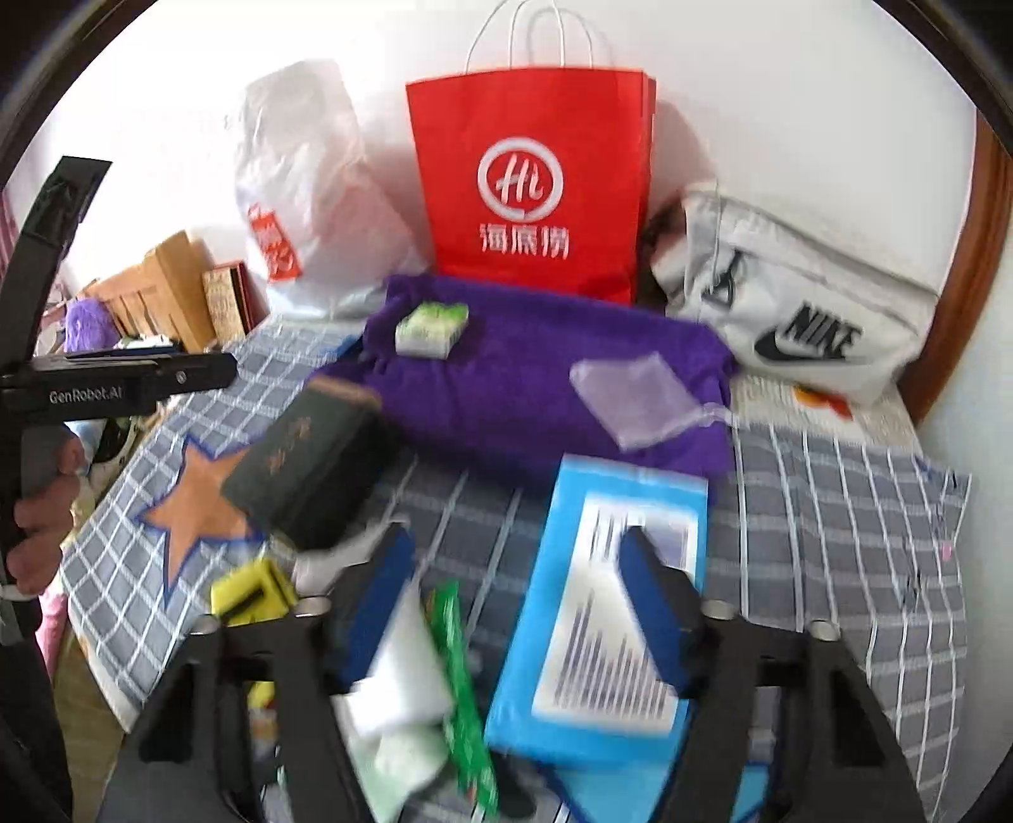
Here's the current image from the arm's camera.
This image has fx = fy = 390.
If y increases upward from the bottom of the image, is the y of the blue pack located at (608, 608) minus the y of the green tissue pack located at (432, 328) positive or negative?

negative

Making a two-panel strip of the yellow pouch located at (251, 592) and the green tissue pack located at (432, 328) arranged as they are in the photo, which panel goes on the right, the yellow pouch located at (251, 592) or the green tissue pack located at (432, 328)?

the green tissue pack

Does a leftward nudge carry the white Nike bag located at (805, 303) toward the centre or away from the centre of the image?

toward the centre

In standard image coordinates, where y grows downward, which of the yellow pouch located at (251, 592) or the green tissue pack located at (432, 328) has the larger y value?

the yellow pouch

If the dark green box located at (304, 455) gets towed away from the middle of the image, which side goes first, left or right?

left

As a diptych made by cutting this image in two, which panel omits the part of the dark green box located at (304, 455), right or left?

right

